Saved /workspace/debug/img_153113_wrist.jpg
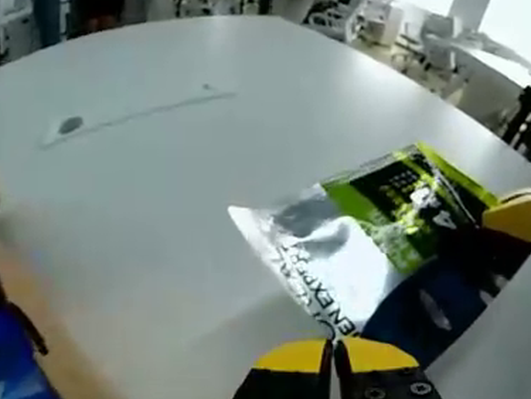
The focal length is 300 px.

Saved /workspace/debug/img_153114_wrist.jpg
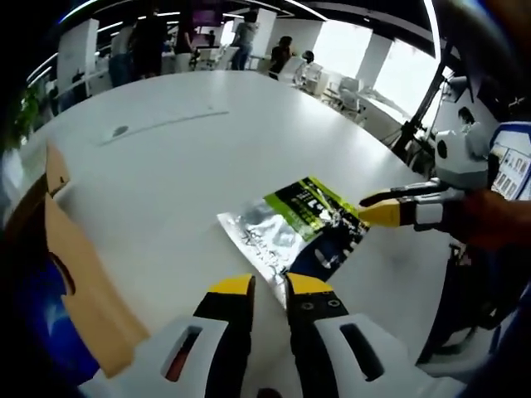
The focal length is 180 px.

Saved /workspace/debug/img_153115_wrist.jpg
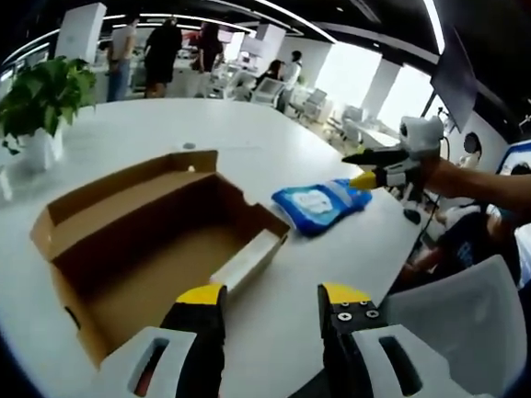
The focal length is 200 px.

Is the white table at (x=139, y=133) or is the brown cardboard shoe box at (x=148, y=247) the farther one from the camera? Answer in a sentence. Of the white table at (x=139, y=133) and the brown cardboard shoe box at (x=148, y=247), the more distant from the viewpoint is the white table.
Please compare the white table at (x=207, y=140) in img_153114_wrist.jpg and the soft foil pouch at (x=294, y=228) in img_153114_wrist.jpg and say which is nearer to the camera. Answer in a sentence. From the camera's viewpoint, the closer of the white table at (x=207, y=140) in img_153114_wrist.jpg and the soft foil pouch at (x=294, y=228) in img_153114_wrist.jpg is the soft foil pouch.
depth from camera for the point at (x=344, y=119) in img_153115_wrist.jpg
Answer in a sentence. The distance between the lens and the point at (x=344, y=119) in img_153115_wrist.jpg is 12.2 feet.
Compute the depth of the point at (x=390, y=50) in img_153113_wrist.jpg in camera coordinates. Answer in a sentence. From the lens, the point at (x=390, y=50) in img_153113_wrist.jpg is about 12.5 feet away.
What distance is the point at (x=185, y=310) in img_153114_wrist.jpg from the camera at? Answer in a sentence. In camera coordinates, the point at (x=185, y=310) in img_153114_wrist.jpg has a depth of 0.4 feet.
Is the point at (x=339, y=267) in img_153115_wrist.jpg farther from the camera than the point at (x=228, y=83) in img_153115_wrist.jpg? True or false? false
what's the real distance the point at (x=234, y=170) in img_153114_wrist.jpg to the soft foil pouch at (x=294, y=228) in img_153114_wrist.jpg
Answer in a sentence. Measured point to point, the point at (x=234, y=170) in img_153114_wrist.jpg and the soft foil pouch at (x=294, y=228) in img_153114_wrist.jpg are 0.4 feet apart.
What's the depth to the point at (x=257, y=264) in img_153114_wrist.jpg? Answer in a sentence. The estimated depth of the point at (x=257, y=264) in img_153114_wrist.jpg from the camera is 0.5 feet.
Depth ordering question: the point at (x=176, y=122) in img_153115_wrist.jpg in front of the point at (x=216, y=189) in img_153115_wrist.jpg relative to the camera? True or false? false
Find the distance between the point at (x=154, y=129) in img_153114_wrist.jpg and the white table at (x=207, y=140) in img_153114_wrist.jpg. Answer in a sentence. Going straight from the point at (x=154, y=129) in img_153114_wrist.jpg to the white table at (x=207, y=140) in img_153114_wrist.jpg covers 0.4 feet.
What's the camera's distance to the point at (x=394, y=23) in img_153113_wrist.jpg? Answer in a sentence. By my estimate, the point at (x=394, y=23) in img_153113_wrist.jpg is 12.3 feet from the camera.
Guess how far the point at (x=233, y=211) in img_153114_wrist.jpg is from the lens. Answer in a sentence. In camera coordinates, the point at (x=233, y=211) in img_153114_wrist.jpg has a depth of 0.6 feet.
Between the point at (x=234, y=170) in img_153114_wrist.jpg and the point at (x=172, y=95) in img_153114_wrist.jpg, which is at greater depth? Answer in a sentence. Given the point at (x=234, y=170) in img_153114_wrist.jpg and the point at (x=172, y=95) in img_153114_wrist.jpg, the farther one from the lens is the point at (x=172, y=95) in img_153114_wrist.jpg.
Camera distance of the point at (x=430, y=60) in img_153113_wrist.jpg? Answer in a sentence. Relative to the camera, the point at (x=430, y=60) in img_153113_wrist.jpg sits at a depth of 9.6 feet.
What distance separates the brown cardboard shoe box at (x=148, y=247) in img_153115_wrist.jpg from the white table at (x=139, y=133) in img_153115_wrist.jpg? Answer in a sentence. The white table at (x=139, y=133) in img_153115_wrist.jpg lies at a distance from the brown cardboard shoe box at (x=148, y=247) in img_153115_wrist.jpg of about 1.5 feet.
